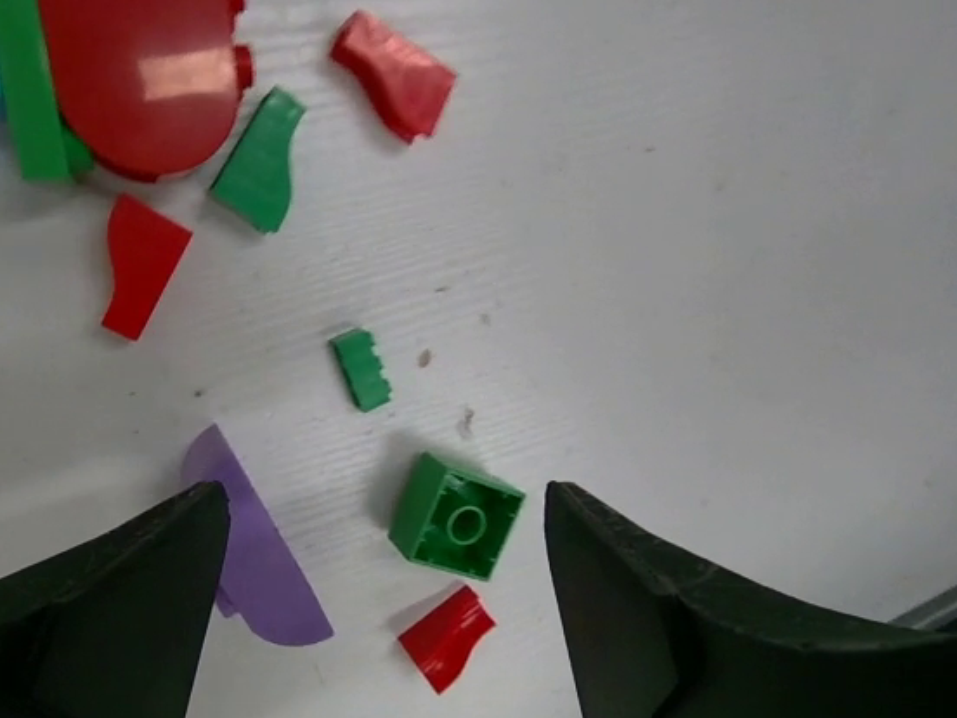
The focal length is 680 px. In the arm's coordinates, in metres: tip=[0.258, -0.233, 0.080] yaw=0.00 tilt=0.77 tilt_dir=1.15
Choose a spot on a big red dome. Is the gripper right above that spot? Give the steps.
Big red dome: pixel (144, 75)
Spot straight below the gripper: (308, 435)
Error right in the picture ≈ -0.042 m
Error up in the picture ≈ 0.090 m
Picture right, in the arm's axes = (cos(yaw), sin(yaw)) = (cos(0.00), sin(0.00)) = (1.000, 0.000)
Picture up, in the arm's axes = (-sin(yaw), cos(yaw)) = (0.000, 1.000)
Move = error right × picture right + error up × picture up = -0.042 × (1.000, 0.000) + 0.090 × (0.000, 1.000) = (-0.042, 0.090) m
Target = tip + move = (0.258, -0.233) + (-0.042, 0.090) = (0.216, -0.143) m
Length of the move = √((-0.042)² + 0.090²) = 0.099 m
Lined up (within 0.02 m)? 0.099 ≥ 0.02, so no
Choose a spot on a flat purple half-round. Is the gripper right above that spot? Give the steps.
Flat purple half-round: pixel (266, 578)
Spot straight below the gripper: (308, 435)
Error right in the picture ≈ -0.020 m
Error up in the picture ≈ -0.033 m
Picture right, in the arm's axes = (cos(yaw), sin(yaw)) = (cos(0.00), sin(0.00)) = (1.000, 0.000)
Picture up, in the arm's axes = (-sin(yaw), cos(yaw)) = (0.000, 1.000)
Move = error right × picture right + error up × picture up = -0.020 × (1.000, 0.000) + (-0.033) × (0.000, 1.000) = (-0.020, -0.033) m
Target = tip + move = (0.258, -0.233) + (-0.020, -0.033) = (0.238, -0.266) m
Length of the move = √((-0.020)² + (-0.033)²) = 0.039 m
Lined up (within 0.02 m)? 0.039 ≥ 0.02, so no
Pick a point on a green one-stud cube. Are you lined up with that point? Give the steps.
Green one-stud cube: pixel (455, 519)
Spot straight below the gripper: (308, 435)
Error right in the picture ≈ 0.045 m
Error up in the picture ≈ -0.030 m
Picture right, in the arm's axes = (cos(yaw), sin(yaw)) = (cos(0.00), sin(0.00)) = (1.000, 0.000)
Picture up, in the arm's axes = (-sin(yaw), cos(yaw)) = (0.000, 1.000)
Move = error right × picture right + error up × picture up = 0.045 × (1.000, 0.000) + (-0.030) × (0.000, 1.000) = (0.045, -0.030) m
Target = tip + move = (0.258, -0.233) + (0.045, -0.030) = (0.303, -0.263) m
Length of the move = √(0.045² + (-0.030)²) = 0.054 m
Lined up (within 0.02 m)? 0.054 ≥ 0.02, so no
